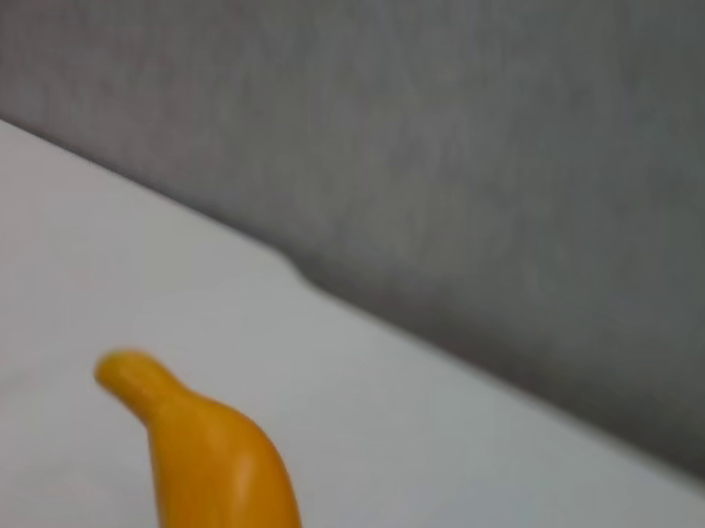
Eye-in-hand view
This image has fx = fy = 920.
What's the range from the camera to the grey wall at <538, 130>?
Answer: Approximately 54.8 centimeters.
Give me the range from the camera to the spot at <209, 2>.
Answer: The camera is 65.9 centimeters from the spot at <209, 2>.
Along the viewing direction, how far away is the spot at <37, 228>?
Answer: About 61.6 centimeters.
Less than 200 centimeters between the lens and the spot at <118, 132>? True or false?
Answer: true
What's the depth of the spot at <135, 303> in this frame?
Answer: 55.2 centimeters or so.
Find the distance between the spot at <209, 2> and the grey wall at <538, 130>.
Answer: I'd say 26.1 centimeters.
